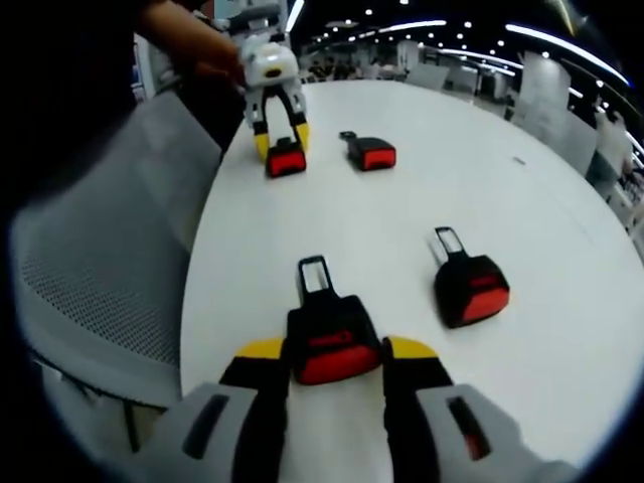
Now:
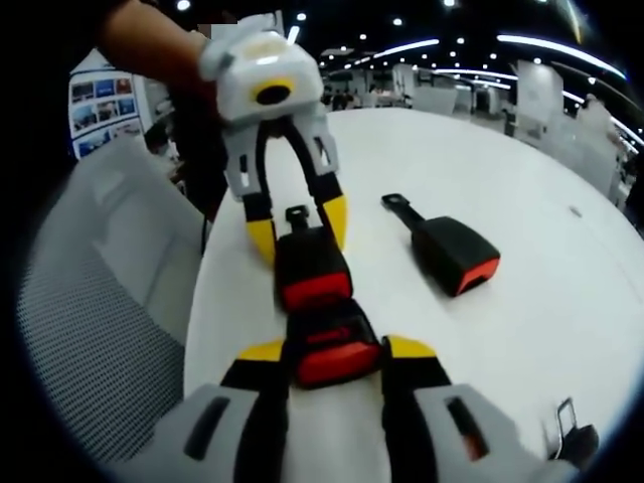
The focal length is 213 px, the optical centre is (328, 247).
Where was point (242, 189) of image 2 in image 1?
[253, 119]
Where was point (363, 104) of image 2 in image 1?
[364, 75]
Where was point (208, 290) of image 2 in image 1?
[224, 178]
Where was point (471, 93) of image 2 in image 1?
[477, 75]
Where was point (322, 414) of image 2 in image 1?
[278, 212]
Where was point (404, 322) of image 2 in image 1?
[330, 180]
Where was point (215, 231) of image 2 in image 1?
[228, 155]
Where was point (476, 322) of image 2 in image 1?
[376, 184]
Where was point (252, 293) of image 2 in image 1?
[251, 175]
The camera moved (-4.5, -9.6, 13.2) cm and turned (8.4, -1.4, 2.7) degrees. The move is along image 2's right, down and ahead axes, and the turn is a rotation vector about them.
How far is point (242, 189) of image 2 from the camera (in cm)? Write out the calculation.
Match in image 1: (253, 119)
Lens distortion: too large to triangulate
Depth ≈ 15.8 cm
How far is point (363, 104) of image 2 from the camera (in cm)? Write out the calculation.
Match in image 1: (364, 75)
Lens distortion: too large to triangulate
Depth ≈ 413.5 cm
